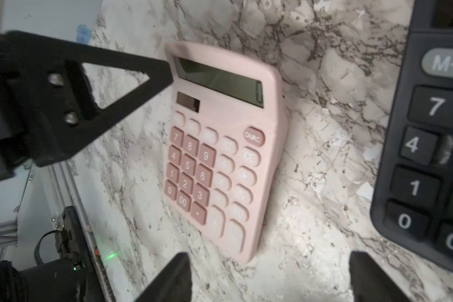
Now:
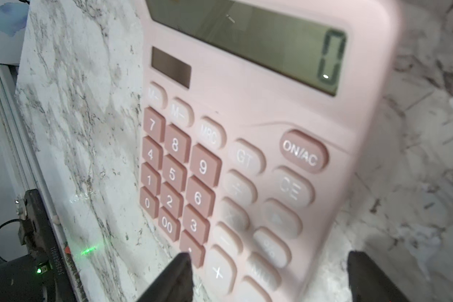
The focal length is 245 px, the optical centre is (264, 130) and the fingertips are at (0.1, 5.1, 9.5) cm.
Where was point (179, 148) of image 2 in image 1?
[192, 147]
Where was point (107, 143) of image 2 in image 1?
[137, 159]
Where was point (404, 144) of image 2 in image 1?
[306, 133]
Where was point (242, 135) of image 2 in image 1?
[226, 134]
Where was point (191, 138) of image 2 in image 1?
[199, 140]
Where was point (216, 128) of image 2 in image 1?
[213, 132]
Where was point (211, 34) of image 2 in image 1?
[210, 84]
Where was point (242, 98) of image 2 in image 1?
[224, 112]
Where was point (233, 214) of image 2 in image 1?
[223, 180]
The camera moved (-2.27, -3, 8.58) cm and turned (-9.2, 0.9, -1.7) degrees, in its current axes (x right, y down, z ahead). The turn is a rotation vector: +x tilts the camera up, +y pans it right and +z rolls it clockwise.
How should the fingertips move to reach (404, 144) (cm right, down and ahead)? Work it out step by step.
In image 1: (306, 133)
Lens distortion: small
Without the rotation = (306, 133) rotated by (9.2, -0.9, 1.7) degrees = (303, 95)
Disparity in x = 303 - 404 = -101 px
Pixels from centre = 303 - 264 = 39 px
Depth = (focal length * move right - pixels from centre * move ahead) / disparity = (245 * (-2.27) - 39 * 8.58) / (-101) = (-556.15 - 334.62) / (-101) = -890.77 / (-101) = 8.8 cm
Right of the camera = (x - centre x) * depth / focal length = (404 - 264) * 8.8 / 245 = 5.0 cm
Down from the camera = (y - centre y) * depth / focal length = (144 - 130) * 8.8 / 245 = 0.5 cm
From the fingertips = (right, down, depth) - fingertips = (5.0, 0.5, 8.8) - (0.1, 5.1, 9.5) = (4.9, -4.6, -0.7) cm
Would closing now pinch that exact spot? no
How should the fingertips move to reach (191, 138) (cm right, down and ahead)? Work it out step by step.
In image 1: (199, 140)
Lens distortion: small
Without the rotation = (199, 140) rotated by (9.2, -0.9, 1.7) degrees = (195, 98)
Disparity in y = 98 - 138 = -40 px
Pixels from centre = 98 - 130 = -32 px
Depth = (focal length * move down - pixels from centre * move ahead) / disparity = (245 * (-3) - (-32) * 8.58) / (-40) = (-735 - (-274.56)) / (-40) = -460.44 / (-40) = 11.5 cm
Right of the camera = (x - centre x) * depth / focal length = (191 - 264) * 11.5 / 245 = -3.4 cm
Down from the camera = (y - centre y) * depth / focal length = (138 - 130) * 11.5 / 245 = 0.4 cm
From the fingertips = (right, down, depth) - fingertips = (-3.4, 0.4, 11.5) - (0.1, 5.1, 9.5) = (-3.5, -4.7, 2.0) cm
Would closing now pinch that exact spot? no
